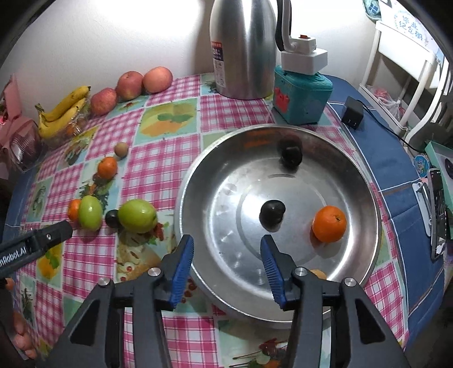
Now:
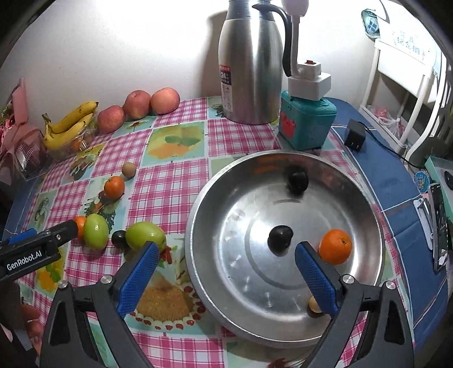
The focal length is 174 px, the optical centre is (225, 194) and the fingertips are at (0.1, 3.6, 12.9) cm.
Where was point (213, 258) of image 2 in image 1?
[204, 233]
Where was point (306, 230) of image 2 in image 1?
[300, 206]
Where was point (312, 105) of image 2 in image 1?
[306, 79]
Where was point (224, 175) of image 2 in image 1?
[215, 150]
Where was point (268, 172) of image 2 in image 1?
[261, 146]
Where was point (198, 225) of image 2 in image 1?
[188, 201]
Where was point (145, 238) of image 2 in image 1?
[136, 216]
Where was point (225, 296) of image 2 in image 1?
[215, 273]
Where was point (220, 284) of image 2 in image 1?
[210, 260]
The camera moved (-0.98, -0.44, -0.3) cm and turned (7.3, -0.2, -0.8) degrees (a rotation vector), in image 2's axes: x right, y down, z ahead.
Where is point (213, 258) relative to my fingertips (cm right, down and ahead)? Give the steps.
Same point in image 1: (204, 233)
Lens distortion: small
Without the rotation = (204, 233) rotated by (-7.3, 0.2, 0.8) degrees = (203, 257)
Parallax in x = 203 - 213 = -10 px
Pixels from centre = 203 - 225 = -22 px
Depth = (focal length × move right - pixels from centre × move ahead) / parallax = (174 × (-0.98) - (-22) × (-0.3)) / (-10) = (-170.52 - 6.6) / (-10) = -177.12 / (-10) = 17.7 cm
Right of the camera ≈ -1.3 cm
Down from the camera ≈ 6.8 cm
Offset = (right, down, depth) - fingertips = (-1.3, 6.8, 17.7) - (0.1, 3.6, 12.9) = (-1.4, 3.2, 4.8) cm
Would closing now pinch that exact spot? no
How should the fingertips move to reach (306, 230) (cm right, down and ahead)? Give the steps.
Same point in image 1: (300, 206)
Lens distortion: small
Without the rotation = (300, 206) rotated by (-7.3, 0.2, 0.8) degrees = (302, 230)
Parallax in x = 302 - 306 = -4 px, too small to triangulate
Depth ≈ 19.3 cm
Right of the camera ≈ 9.9 cm
Down from the camera ≈ 4.4 cm
Offset = (right, down, depth) - fingertips = (9.9, 4.4, 19.3) - (0.1, 3.6, 12.9) = (9.8, 0.8, 6.4) cm
Would closing now pinch that exact spot? no
